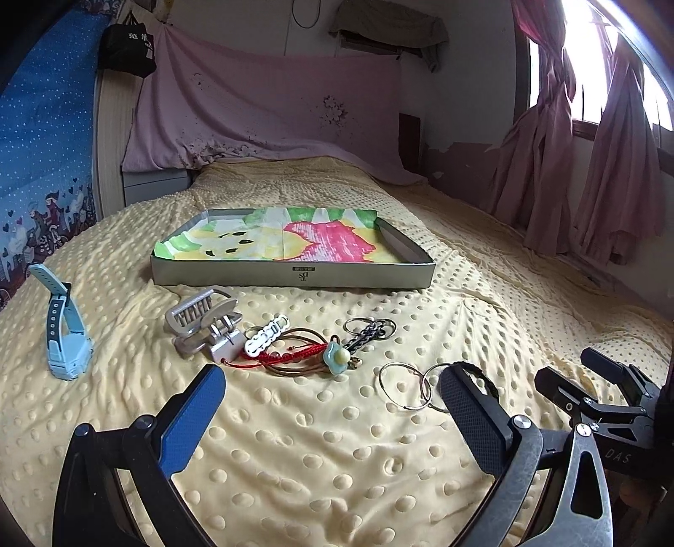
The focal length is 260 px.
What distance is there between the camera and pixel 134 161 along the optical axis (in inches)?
36.76

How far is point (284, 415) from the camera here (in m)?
0.150

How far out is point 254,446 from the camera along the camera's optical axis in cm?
12.8

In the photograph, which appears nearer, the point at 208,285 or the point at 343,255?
the point at 208,285

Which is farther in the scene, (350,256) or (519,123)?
(519,123)

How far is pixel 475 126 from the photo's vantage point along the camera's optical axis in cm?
105.5

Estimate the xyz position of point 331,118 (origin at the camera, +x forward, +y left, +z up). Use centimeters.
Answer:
(137.8, 1.0, 111.6)

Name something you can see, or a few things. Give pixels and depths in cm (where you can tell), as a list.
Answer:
- red braided cord [290,355]
- blanket [294,454]: 12.8 cm
- tray [290,273]: 26.7 cm

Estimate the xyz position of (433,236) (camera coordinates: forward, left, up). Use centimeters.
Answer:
(55.7, -23.2, 13.2)

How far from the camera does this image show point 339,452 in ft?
0.429

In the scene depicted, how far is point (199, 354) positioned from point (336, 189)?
32.07 inches

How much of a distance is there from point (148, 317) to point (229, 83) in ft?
5.454

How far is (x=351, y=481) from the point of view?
115 mm

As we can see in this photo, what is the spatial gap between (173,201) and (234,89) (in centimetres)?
120.7

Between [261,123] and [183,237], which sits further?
[261,123]

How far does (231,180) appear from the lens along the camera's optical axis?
884 mm

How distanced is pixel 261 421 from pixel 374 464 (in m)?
0.073

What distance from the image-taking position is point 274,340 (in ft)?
0.656
